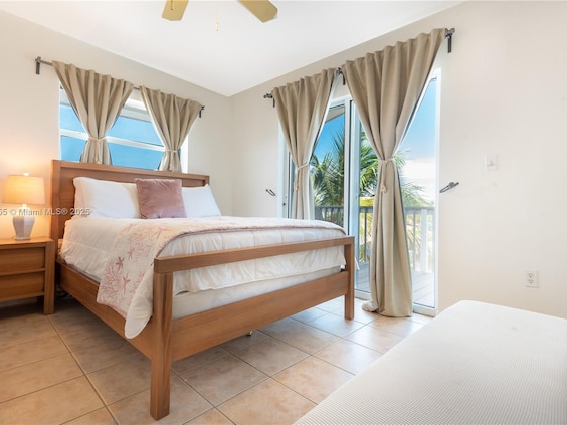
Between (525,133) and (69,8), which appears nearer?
(525,133)

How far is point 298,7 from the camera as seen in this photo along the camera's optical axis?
7.76 ft

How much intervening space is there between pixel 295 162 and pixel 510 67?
194cm

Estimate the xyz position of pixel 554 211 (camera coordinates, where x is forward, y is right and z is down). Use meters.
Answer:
(1.92, 1.74, -0.01)

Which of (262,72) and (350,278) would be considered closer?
(350,278)

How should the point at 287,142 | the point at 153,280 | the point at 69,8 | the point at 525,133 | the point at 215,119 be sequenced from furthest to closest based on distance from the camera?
the point at 215,119
the point at 287,142
the point at 69,8
the point at 525,133
the point at 153,280

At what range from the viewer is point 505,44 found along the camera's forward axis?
2111mm

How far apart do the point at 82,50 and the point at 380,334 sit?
3658 millimetres

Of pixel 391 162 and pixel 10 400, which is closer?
pixel 10 400

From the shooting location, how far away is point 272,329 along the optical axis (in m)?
2.15

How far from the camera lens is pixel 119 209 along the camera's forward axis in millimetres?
2610

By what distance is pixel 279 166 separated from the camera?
3.65m

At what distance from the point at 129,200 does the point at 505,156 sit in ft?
10.0

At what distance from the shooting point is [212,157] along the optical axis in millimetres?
3967

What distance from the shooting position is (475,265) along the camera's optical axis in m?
2.24

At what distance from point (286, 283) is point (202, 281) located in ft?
2.02

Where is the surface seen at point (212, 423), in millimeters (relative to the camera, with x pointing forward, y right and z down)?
(1207, -288, 856)

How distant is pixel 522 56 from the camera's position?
205cm

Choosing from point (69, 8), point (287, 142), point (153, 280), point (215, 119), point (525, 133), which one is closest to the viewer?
point (153, 280)

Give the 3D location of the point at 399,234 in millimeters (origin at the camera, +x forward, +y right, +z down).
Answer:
(2488, 967, 184)

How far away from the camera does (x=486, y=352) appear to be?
915mm

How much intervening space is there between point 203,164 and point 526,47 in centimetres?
330

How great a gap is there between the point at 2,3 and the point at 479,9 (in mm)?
3710
